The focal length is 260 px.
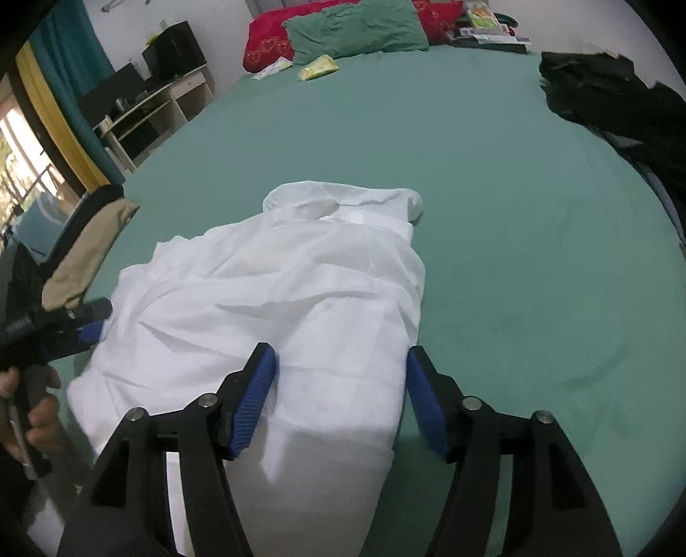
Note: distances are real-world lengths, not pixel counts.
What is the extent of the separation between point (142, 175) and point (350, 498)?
0.792m

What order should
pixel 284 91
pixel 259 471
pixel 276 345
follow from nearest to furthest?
pixel 259 471, pixel 276 345, pixel 284 91

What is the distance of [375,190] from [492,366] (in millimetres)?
137

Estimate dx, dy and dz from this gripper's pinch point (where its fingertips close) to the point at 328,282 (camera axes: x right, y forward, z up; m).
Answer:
(-0.007, 0.001, 0.037)

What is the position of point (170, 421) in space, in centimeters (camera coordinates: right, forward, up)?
(-5.7, 6.6, -4.6)

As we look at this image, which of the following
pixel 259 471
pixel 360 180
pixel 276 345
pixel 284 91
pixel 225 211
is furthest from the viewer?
pixel 284 91

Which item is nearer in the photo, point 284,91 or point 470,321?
point 470,321

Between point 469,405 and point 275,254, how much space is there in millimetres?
123

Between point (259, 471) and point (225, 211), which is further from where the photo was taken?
point (225, 211)

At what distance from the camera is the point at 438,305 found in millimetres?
135

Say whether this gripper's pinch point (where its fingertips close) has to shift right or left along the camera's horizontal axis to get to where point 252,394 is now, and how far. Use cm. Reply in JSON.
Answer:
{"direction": "left", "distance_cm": 3.4}

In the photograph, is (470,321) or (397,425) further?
(470,321)

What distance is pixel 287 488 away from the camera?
0.078m

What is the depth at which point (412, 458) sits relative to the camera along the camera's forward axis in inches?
3.77

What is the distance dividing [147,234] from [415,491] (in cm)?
39.9

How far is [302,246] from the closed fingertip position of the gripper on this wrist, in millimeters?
64

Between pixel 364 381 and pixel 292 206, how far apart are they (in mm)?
124

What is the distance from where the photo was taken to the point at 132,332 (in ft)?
0.518

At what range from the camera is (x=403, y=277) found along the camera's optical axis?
0.434ft

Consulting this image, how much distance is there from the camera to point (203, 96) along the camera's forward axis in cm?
134.0

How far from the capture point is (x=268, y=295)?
13.4cm

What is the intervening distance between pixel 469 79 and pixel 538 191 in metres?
0.365

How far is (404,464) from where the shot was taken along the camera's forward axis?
3.74 inches

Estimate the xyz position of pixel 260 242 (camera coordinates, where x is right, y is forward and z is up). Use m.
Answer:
(-0.050, 0.155, 0.025)

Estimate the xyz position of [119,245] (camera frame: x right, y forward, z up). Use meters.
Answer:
(-0.359, 0.312, 0.062)

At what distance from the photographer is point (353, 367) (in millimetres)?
105

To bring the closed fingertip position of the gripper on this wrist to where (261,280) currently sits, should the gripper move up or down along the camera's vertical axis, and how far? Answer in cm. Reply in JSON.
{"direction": "up", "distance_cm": 3.8}
